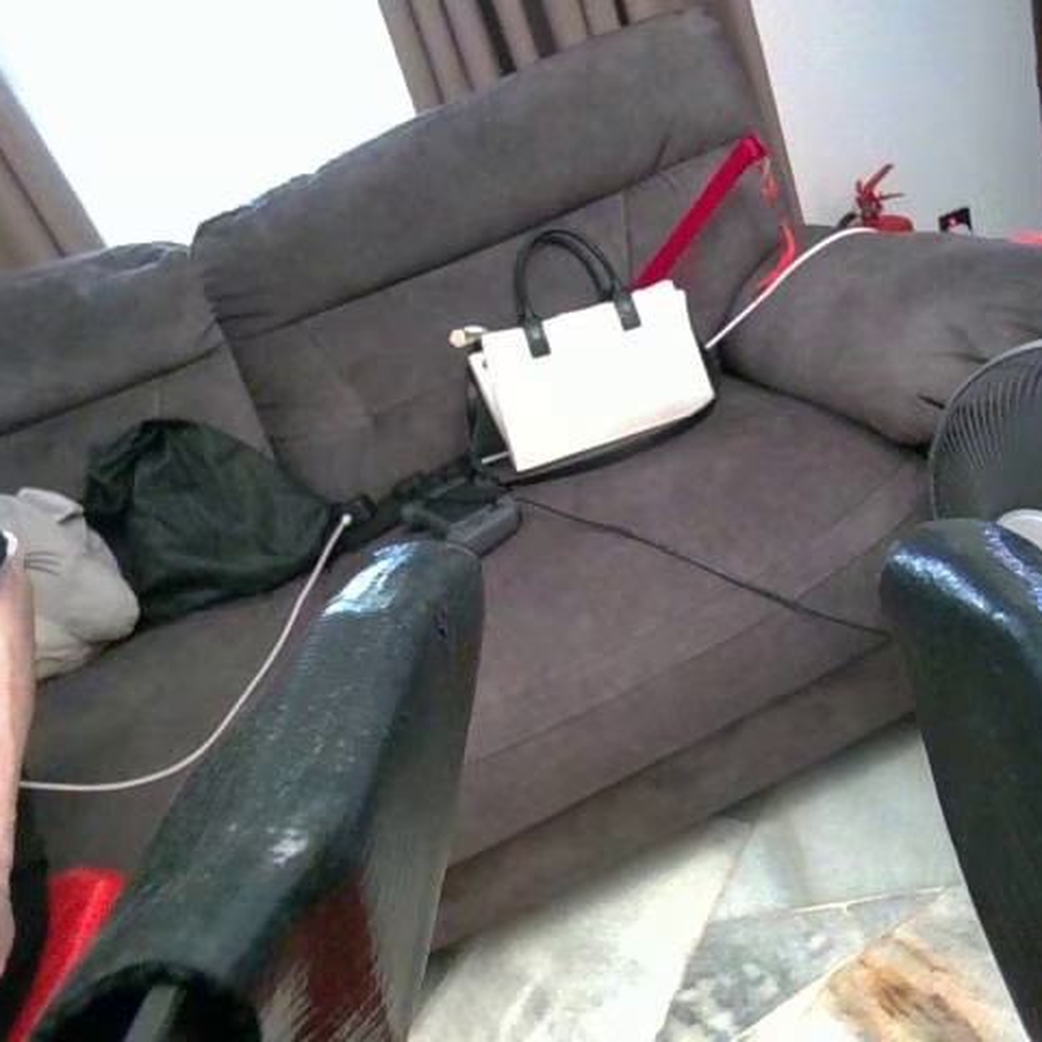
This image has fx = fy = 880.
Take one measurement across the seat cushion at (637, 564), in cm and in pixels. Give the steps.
Physical size ~ 32.9 cm
Edges: (590, 475), (724, 726)
Apparent size = sqrt((724 - 590)**2 + (726 - 475)**2) = 285 px
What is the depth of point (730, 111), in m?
1.337
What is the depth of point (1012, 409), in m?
0.770
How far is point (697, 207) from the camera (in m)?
1.224
